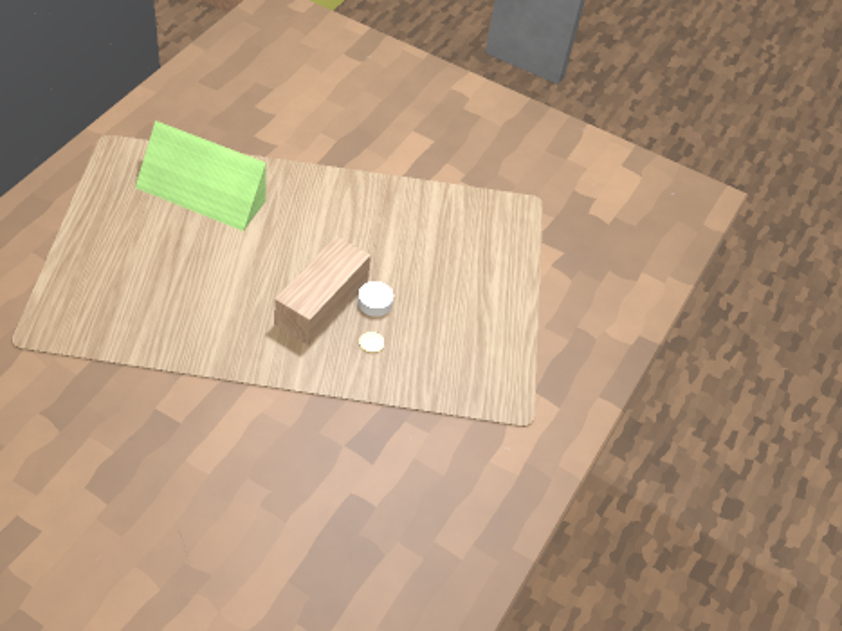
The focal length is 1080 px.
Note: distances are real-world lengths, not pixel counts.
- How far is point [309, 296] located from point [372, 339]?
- about 6.8 centimetres
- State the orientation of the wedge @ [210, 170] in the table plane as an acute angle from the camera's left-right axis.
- about 23 deg
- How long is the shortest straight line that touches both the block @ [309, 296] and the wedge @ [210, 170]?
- about 9.0 centimetres
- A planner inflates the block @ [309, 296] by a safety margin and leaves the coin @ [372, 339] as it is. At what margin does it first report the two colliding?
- about 3.1 centimetres
